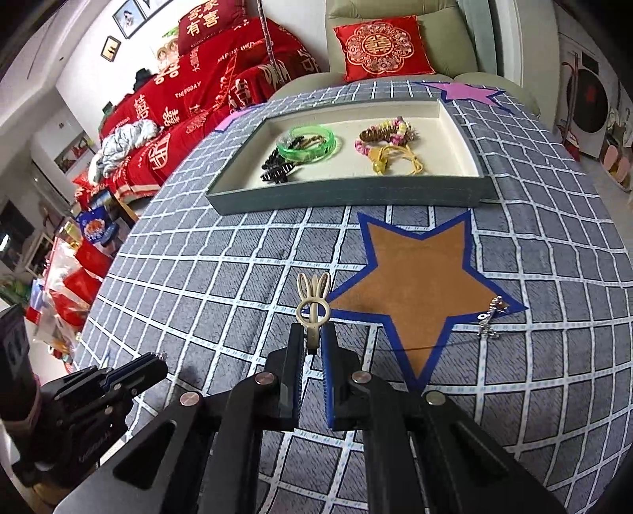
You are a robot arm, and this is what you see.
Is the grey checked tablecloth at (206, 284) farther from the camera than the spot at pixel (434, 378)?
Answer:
Yes
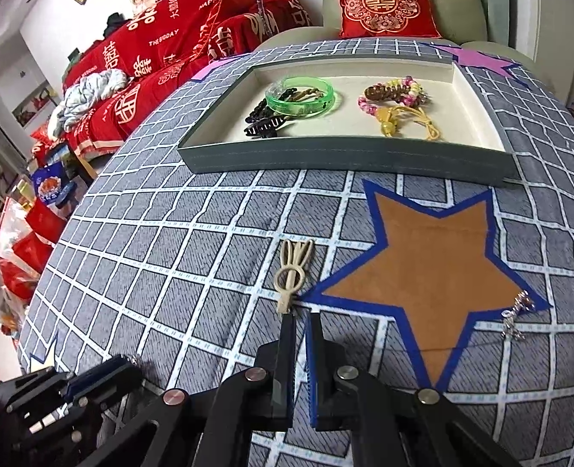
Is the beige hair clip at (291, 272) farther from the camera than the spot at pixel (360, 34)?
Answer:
No
